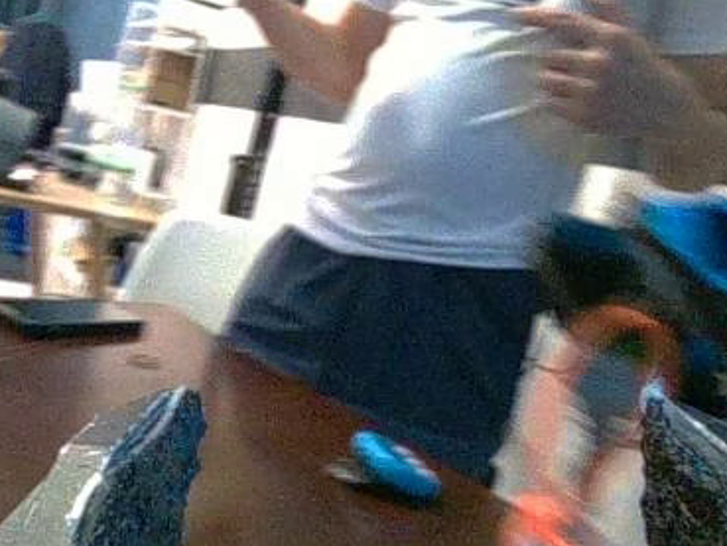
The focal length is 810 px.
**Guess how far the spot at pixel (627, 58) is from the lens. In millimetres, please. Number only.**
642

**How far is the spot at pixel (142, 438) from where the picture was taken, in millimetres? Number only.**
96

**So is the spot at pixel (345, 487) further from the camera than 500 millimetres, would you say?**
yes

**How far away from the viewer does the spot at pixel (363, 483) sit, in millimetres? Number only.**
624

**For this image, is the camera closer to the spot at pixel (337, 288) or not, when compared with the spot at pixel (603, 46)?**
no

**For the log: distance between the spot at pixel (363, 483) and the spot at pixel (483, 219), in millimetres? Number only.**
363

